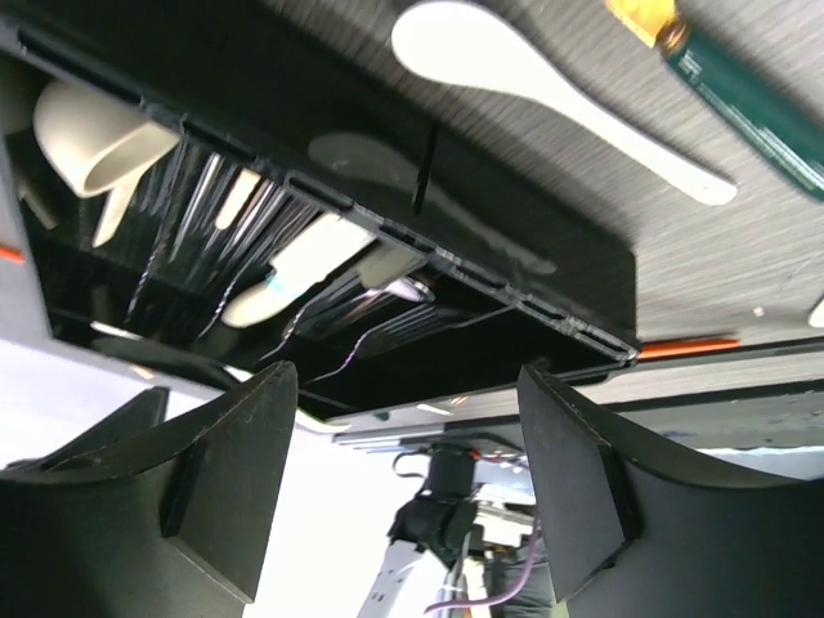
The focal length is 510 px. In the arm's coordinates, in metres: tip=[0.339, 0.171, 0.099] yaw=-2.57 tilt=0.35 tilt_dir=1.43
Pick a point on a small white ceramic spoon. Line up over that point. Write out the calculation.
Small white ceramic spoon: at (451, 41)
Where the gripper would land: (458, 163)
Gap right in the picture ≈ -0.005 m
Gap up in the picture ≈ 0.053 m
Picture right, in the arm's axes = (cos(yaw), sin(yaw)) = (cos(-2.57), sin(-2.57)) = (-0.841, -0.541)
Picture up, in the arm's axes = (-sin(yaw), cos(yaw)) = (0.541, -0.841)
Move = gap right × picture right + gap up × picture up = -0.005 × (-0.841, -0.541) + 0.053 × (0.541, -0.841) = (0.033, -0.042) m
Target = tip + move = (0.339, 0.171) + (0.033, -0.042) = (0.372, 0.129) m
Length of the move = √(0.033² + (-0.042)²) = 0.053 m
Already lined up (within 0.02 m)? 0.053 ≥ 0.02, so no
